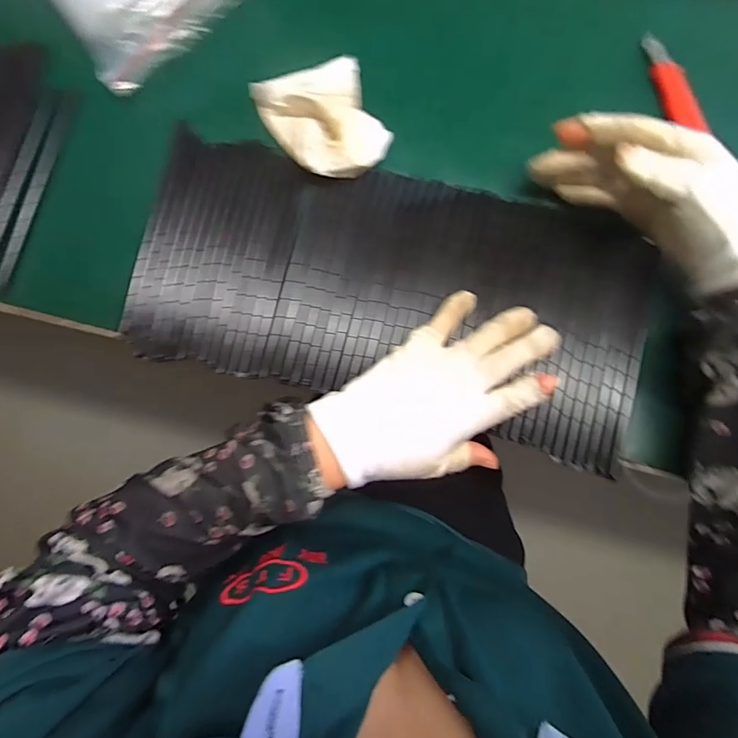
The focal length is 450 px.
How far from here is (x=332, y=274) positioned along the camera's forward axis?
13.21 inches

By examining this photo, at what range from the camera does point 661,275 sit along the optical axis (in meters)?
0.327

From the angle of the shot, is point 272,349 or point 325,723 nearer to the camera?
point 325,723

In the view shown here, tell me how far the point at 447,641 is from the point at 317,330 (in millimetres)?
211

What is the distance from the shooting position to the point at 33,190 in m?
0.354

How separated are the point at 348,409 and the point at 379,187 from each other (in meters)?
0.173

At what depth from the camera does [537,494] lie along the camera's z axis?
1.037 metres

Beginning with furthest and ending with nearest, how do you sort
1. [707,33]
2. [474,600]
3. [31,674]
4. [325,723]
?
[707,33] > [474,600] > [31,674] > [325,723]

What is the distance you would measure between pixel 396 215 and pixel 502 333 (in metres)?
0.120

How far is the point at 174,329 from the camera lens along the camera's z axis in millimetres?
333

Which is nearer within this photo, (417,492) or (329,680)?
(329,680)

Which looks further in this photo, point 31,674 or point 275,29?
point 275,29

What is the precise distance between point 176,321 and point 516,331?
0.245 m

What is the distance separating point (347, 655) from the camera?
20.4 centimetres

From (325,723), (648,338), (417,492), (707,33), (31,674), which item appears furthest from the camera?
(417,492)

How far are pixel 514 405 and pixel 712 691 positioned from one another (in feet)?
0.549

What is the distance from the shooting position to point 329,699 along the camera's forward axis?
0.190 metres

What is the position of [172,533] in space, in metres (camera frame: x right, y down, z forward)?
(-0.117, 0.098, 0.267)

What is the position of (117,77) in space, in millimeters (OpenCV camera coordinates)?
(-191, -222, 341)

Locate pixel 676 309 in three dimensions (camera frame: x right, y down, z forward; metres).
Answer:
(0.223, -0.043, 0.325)

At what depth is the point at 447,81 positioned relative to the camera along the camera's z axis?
358mm

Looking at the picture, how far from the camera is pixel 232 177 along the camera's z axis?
1.136 feet

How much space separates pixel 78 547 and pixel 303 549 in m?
0.129
